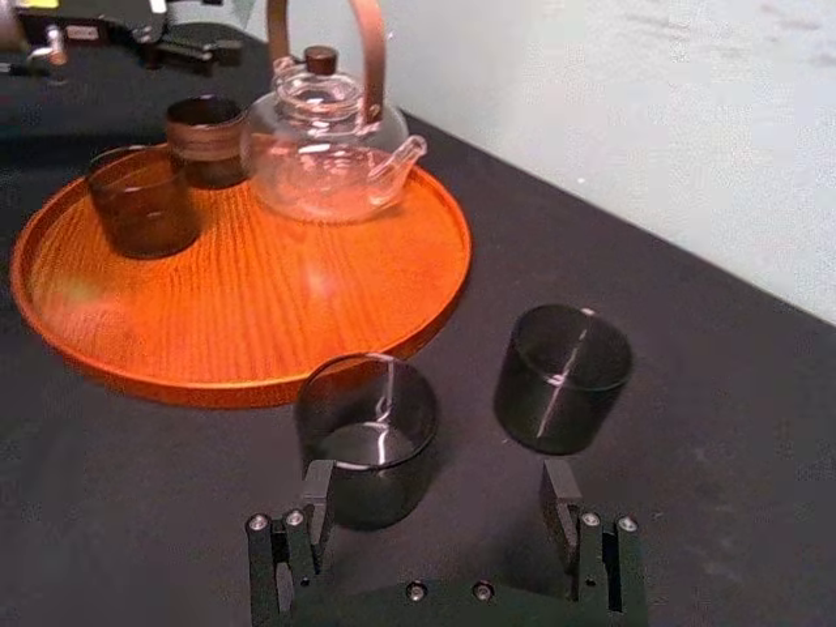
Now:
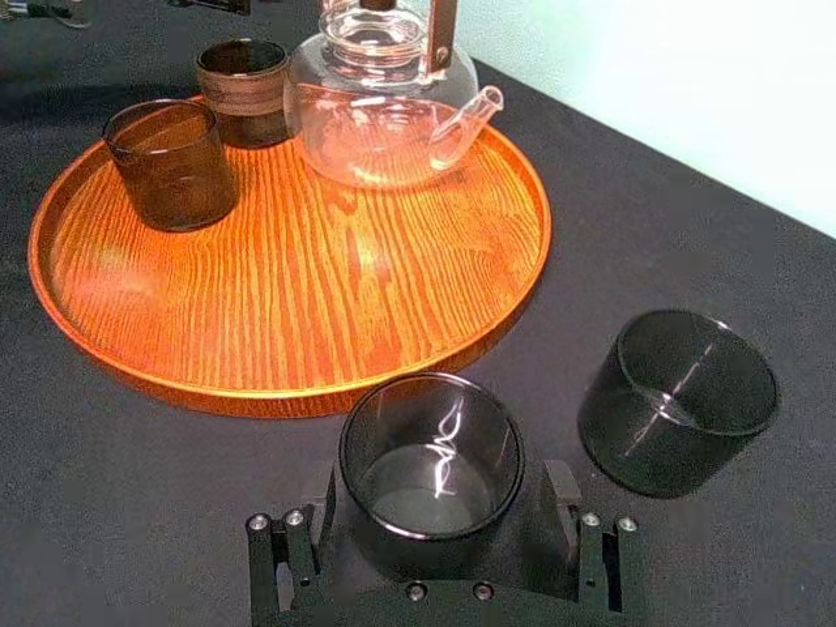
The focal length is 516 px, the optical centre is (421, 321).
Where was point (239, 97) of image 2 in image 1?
[201, 145]
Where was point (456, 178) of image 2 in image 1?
[392, 212]
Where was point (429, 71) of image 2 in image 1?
[365, 123]
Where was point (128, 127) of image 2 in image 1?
[103, 168]
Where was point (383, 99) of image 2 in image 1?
[327, 147]
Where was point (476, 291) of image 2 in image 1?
[408, 302]
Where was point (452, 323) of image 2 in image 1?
[389, 328]
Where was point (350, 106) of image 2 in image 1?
[299, 152]
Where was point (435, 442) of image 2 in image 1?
[375, 420]
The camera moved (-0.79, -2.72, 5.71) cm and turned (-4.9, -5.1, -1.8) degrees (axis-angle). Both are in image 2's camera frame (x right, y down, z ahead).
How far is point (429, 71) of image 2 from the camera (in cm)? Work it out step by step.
Same point in image 1: (365, 123)
Lens distortion: small
Corrected for the turn = (365, 123) rotated by (4.9, 5.1, 1.8) degrees = (417, 71)
Parallax in x = 417 − 429 = -12 px
Pixels from centre = 417 − 421 = -4 px
Depth = (focal length × move right − pixels from centre × move ahead) / parallax = (516 × (-0.79) − (-4) × 5.71) / (-12) = (-407.64 − (-22.84)) / (-12) = -384.8 / (-12) = 32.1 cm
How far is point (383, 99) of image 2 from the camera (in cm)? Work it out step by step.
Same point in image 1: (327, 147)
Lens distortion: small
Corrected for the turn = (327, 147) rotated by (4.9, 5.1, 1.8) degrees = (378, 96)
Parallax in x = 378 − 383 = -5 px, too small to triangulate
Depth ≈ 32.7 cm
